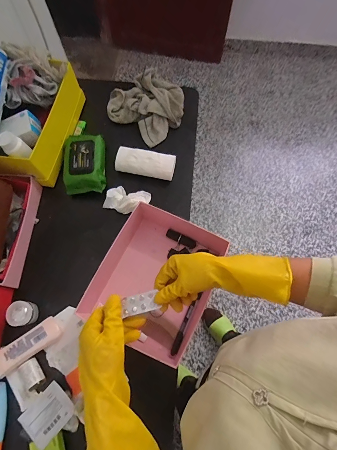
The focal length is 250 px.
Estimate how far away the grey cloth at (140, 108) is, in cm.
72.5
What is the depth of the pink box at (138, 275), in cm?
53.2
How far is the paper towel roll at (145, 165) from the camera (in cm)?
66.7
